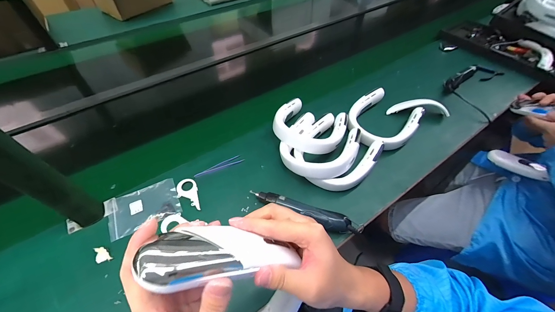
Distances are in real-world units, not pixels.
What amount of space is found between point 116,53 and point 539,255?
192.9cm

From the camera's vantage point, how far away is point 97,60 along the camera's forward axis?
4.084 feet

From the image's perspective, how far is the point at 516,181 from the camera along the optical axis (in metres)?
0.761

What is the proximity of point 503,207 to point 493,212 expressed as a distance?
0.029 m

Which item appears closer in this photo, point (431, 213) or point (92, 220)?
point (92, 220)

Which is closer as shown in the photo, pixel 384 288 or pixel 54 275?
pixel 384 288

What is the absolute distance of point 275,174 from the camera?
60.2 cm

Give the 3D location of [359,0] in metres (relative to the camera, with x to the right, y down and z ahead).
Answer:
(0.718, -1.356, 2.035)

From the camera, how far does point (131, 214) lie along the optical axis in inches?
20.74

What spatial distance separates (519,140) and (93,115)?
1.846 m

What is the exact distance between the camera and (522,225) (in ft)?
2.199

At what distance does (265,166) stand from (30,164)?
439mm

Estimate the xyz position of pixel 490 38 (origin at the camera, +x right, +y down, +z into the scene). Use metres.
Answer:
(0.929, -0.514, 1.019)

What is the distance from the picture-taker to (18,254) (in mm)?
489

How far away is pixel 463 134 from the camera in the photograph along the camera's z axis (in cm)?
72.2

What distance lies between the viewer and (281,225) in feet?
0.786

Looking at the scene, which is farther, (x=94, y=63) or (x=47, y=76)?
(x=94, y=63)

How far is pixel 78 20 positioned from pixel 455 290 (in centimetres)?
177.2

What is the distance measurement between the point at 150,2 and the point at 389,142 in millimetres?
1389

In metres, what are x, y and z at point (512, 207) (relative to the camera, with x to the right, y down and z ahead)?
(0.705, 0.154, 0.699)

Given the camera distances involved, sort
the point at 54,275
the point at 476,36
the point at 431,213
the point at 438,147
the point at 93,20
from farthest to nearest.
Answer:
the point at 93,20
the point at 476,36
the point at 431,213
the point at 438,147
the point at 54,275

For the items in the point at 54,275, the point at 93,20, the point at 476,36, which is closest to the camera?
the point at 54,275

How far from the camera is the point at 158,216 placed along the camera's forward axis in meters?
0.520
